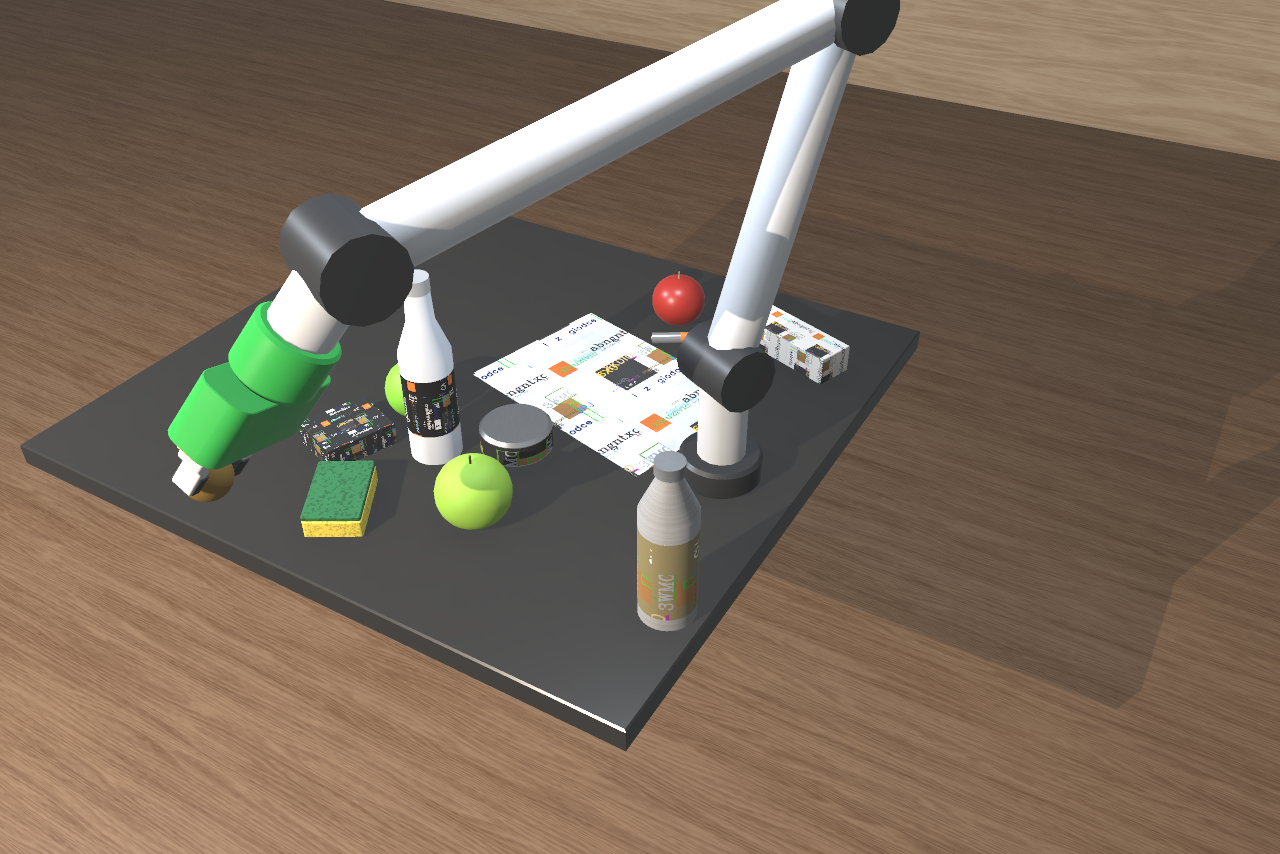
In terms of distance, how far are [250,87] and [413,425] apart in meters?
3.270

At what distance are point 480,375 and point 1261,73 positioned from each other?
309.1cm

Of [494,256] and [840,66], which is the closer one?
[840,66]

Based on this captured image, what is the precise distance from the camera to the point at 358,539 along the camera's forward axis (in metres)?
1.250

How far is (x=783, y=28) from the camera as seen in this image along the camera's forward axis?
102.1 cm

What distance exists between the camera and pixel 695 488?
130.3 cm

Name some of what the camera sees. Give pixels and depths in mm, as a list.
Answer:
- sponge (339, 499): 1258 mm
- bottle (428, 380): 1282 mm

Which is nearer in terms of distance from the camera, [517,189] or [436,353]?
[517,189]

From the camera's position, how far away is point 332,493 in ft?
4.154

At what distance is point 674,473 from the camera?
1.045 meters

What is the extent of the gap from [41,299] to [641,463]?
2256 millimetres

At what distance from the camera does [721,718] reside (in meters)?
1.911

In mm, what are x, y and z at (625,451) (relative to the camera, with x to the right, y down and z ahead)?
(-17, 29, 1372)

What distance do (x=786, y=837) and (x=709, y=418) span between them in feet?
2.587

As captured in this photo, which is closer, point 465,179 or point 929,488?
point 465,179

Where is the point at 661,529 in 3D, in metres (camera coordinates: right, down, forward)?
(0.020, 0.093, 1.066)

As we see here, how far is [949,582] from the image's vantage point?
7.095ft

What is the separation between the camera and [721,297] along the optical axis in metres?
1.209
